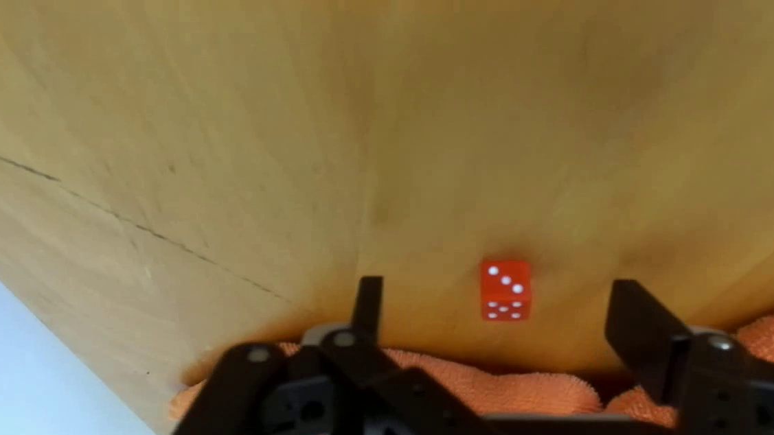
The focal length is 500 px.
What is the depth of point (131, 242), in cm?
17.6
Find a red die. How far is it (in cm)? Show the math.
Location: (506, 290)
Endpoints: (480, 290), (531, 290)
Apparent span = 531 − 480 = 51 px
Real span ≈ 1.7 cm
Depth = focal length × real span / apparent span = 500 × 1.7 / 51 = 16.7 cm
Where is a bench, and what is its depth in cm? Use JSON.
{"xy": [234, 103], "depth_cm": 12.3}
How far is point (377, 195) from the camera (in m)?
0.147
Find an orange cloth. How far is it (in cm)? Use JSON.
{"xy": [509, 391], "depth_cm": 22.0}
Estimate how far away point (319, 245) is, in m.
0.169
